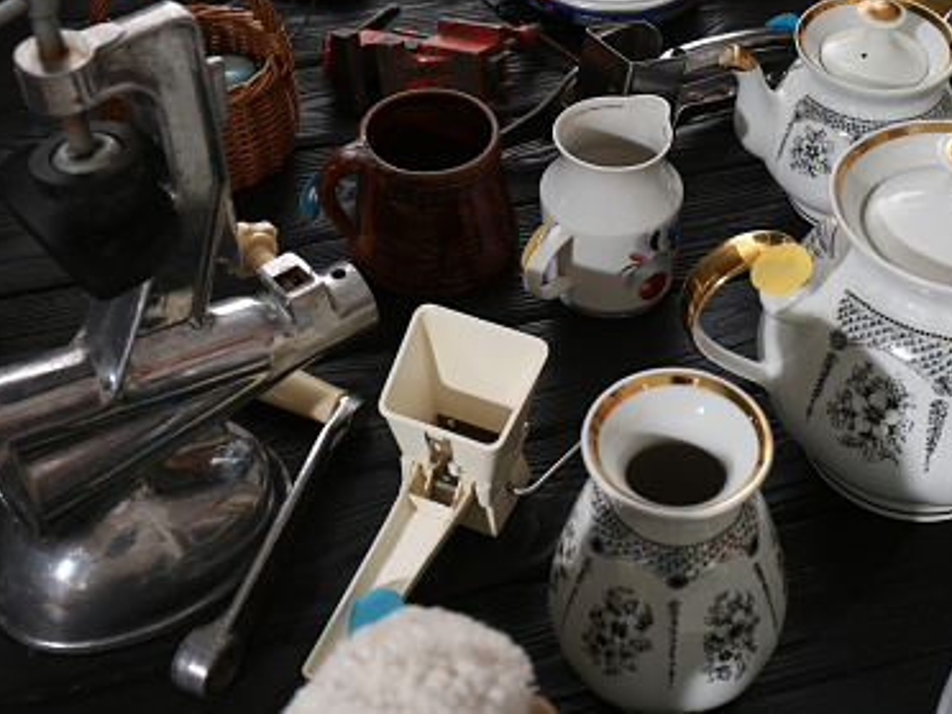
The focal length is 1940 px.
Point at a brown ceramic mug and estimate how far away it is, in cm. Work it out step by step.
Pixel: (426, 195)
Edge pixels: (410, 90), (438, 298)
Apparent span = sqrt((438 - 410)^2 + (298 - 90)^2) = 210 px
Physical span: about 11.6 cm
Distance = focal length * physical span / apparent span = 1940 * 11.6 / 210 = 107.2 cm
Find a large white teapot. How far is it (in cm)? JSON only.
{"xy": [943, 316], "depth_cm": 91.3}
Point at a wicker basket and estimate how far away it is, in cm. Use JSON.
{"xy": [241, 37], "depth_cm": 116.2}
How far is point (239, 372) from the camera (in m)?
0.92
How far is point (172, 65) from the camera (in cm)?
83.3
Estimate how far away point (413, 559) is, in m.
0.95
